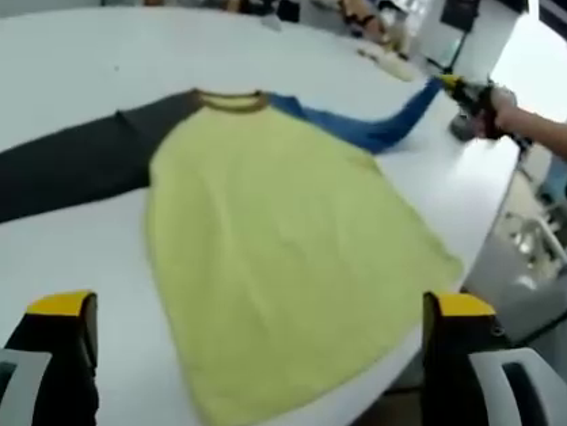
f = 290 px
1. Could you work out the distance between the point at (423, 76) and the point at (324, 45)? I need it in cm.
About 83.3cm
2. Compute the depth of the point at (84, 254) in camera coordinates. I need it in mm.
About 203mm
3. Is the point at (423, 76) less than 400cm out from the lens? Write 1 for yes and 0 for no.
1
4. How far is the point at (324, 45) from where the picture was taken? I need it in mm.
About 1044mm
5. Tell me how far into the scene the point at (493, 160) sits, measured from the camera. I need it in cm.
About 85.2cm
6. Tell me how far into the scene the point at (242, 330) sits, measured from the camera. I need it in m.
About 0.219m
